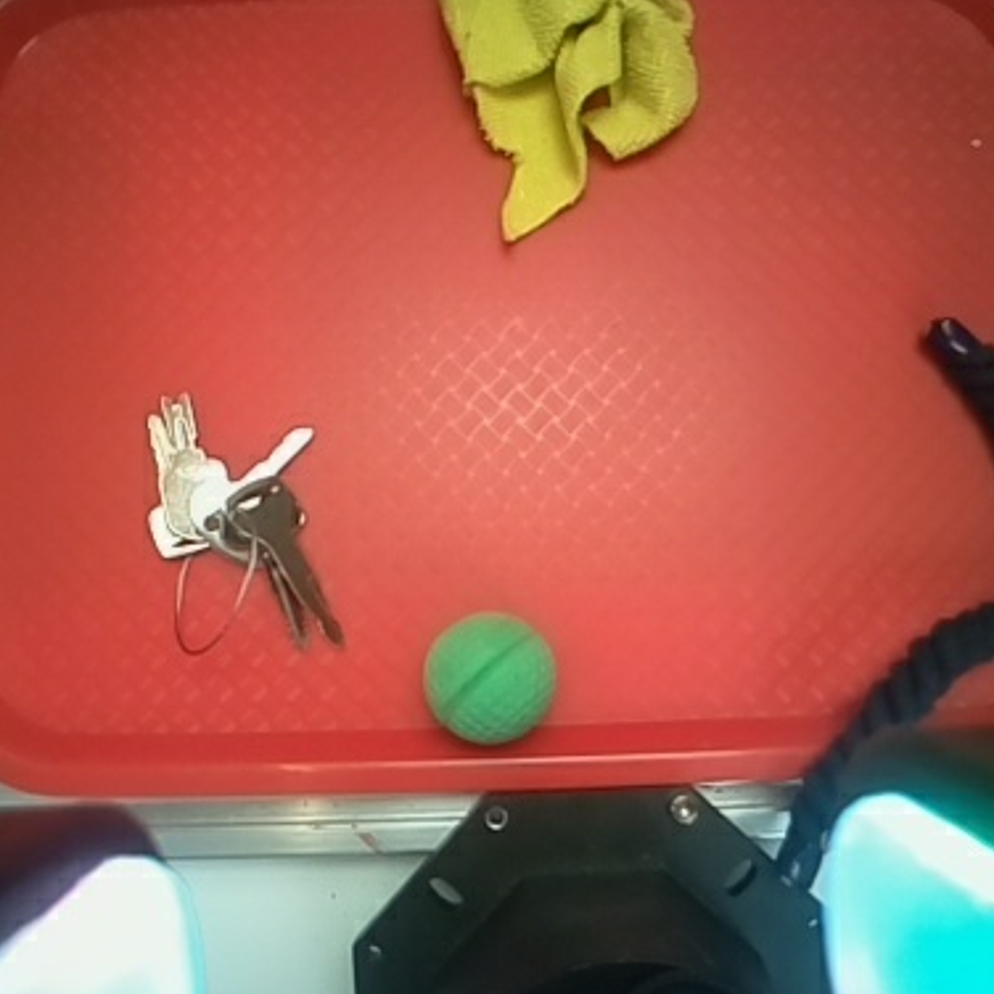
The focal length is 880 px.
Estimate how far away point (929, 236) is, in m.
0.34
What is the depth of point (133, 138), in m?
0.34
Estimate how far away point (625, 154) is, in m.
0.33
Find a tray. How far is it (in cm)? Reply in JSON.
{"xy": [778, 302], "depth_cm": 33.7}
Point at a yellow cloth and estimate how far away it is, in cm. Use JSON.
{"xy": [567, 40], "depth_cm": 32.7}
